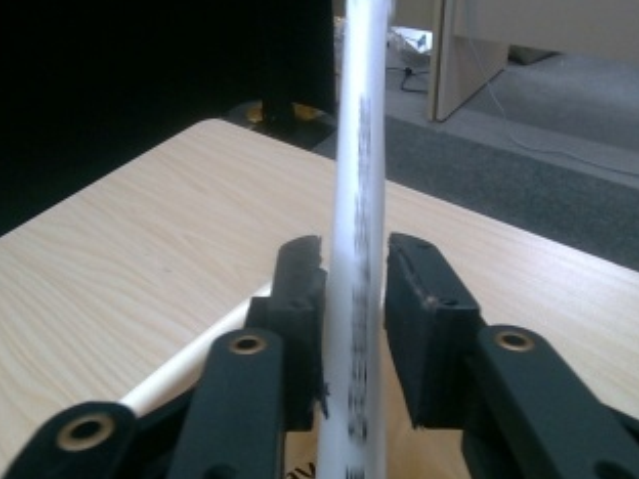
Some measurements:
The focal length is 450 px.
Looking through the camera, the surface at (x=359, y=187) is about 10.7 cm away.
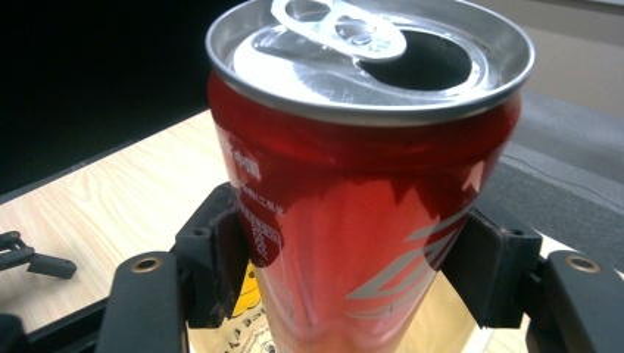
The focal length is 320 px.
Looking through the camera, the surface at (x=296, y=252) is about 6.5 cm away.
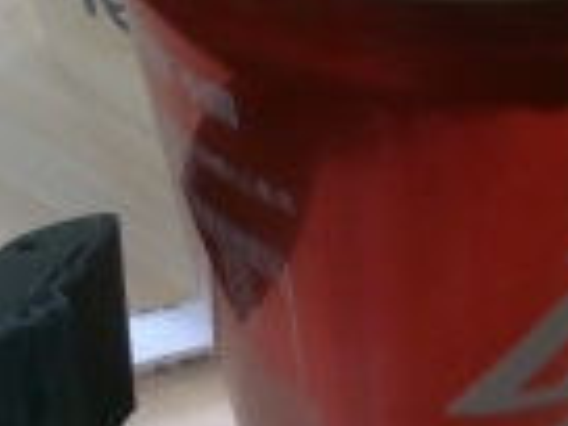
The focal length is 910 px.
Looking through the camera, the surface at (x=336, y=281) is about 8.8 cm away.
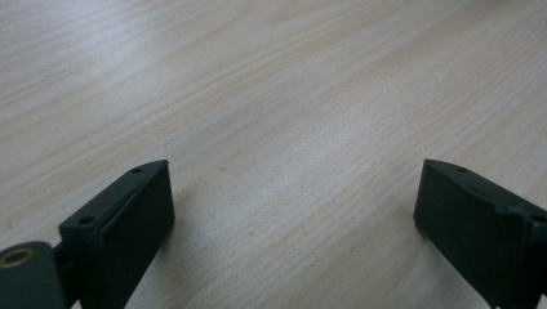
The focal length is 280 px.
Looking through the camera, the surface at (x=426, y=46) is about 14.7 cm away.
